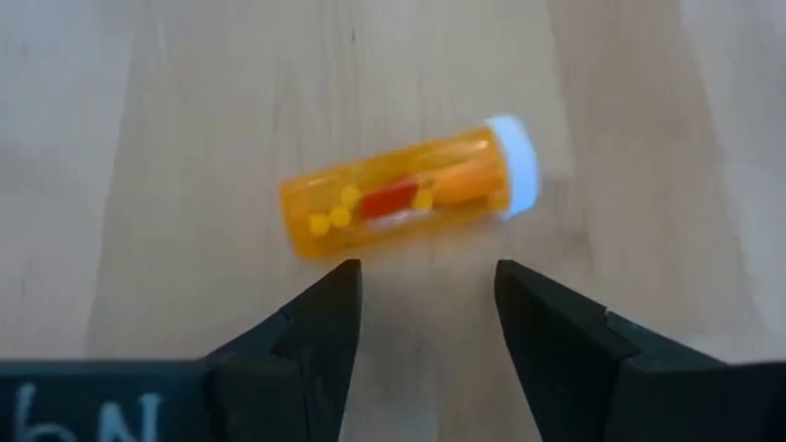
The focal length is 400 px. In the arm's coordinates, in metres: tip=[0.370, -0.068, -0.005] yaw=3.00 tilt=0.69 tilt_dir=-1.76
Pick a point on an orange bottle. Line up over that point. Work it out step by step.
Orange bottle: at (405, 190)
Spot straight below the gripper: (429, 287)
Error right in the picture ≈ -0.008 m
Error up in the picture ≈ 0.021 m
Picture right, in the arm's axes = (cos(yaw), sin(yaw)) = (cos(3.00), sin(3.00)) = (-0.990, 0.141)
Picture up, in the arm's axes = (-sin(yaw), cos(yaw)) = (-0.141, -0.990)
Move = error right × picture right + error up × picture up = -0.008 × (-0.990, 0.141) + 0.021 × (-0.141, -0.990) = (0.005, -0.022) m
Goal = tip + move = (0.370, -0.068) + (0.005, -0.022) = (0.375, -0.090) m
Length of the move = √(0.005² + (-0.022)²) = 0.023 m
Already lined up (within 0.02 m)? 0.023 ≥ 0.02, so no
